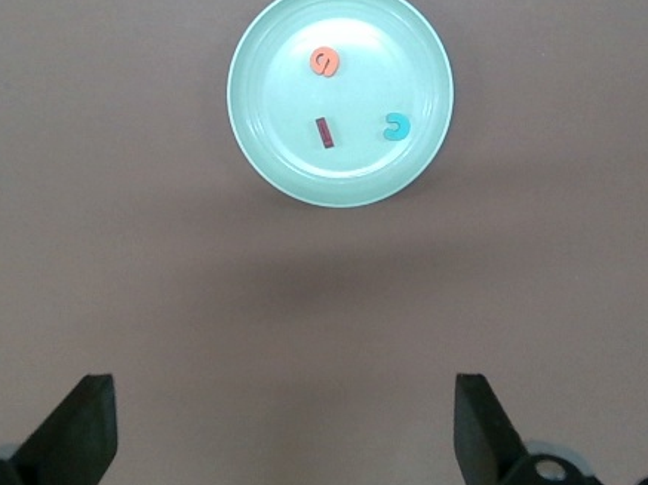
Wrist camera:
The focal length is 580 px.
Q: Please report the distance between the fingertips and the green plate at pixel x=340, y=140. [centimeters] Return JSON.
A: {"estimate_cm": 37.5}
